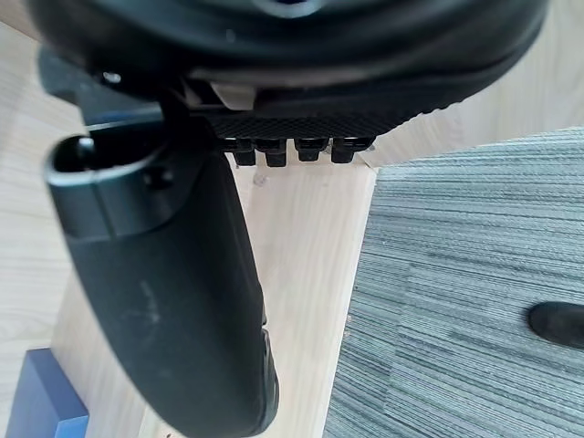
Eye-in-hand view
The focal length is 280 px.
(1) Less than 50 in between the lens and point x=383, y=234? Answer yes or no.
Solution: Yes
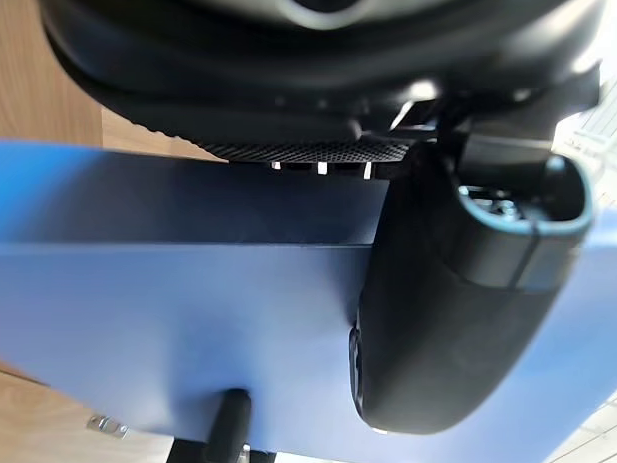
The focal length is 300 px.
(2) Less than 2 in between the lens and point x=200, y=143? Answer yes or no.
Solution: No
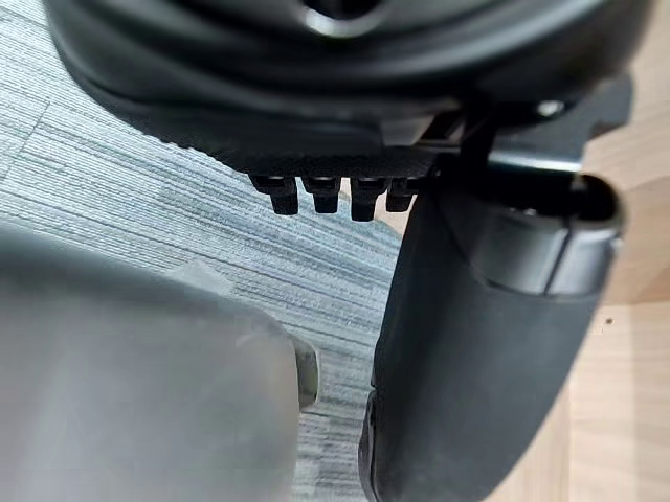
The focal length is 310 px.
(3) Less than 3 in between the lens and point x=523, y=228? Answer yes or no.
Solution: Yes
